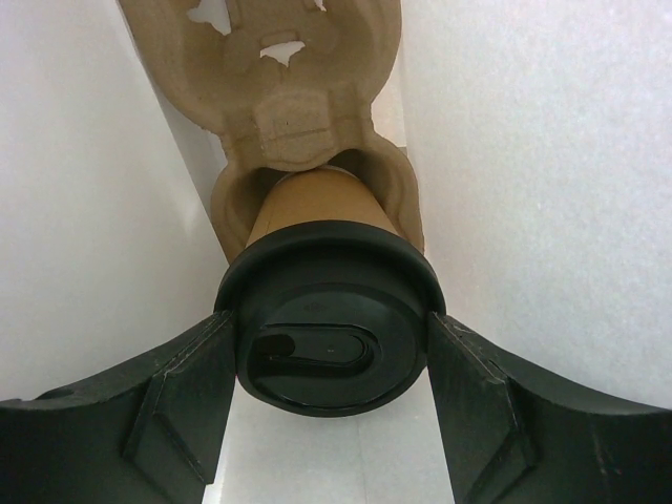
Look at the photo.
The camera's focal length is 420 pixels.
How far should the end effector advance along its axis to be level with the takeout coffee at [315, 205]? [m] 0.042 m.
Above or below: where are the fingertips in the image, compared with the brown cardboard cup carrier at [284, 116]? Below.
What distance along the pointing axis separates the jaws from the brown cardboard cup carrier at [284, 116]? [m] 0.093 m.
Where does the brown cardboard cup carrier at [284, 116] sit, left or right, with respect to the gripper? Left.
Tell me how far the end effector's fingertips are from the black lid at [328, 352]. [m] 0.018 m.
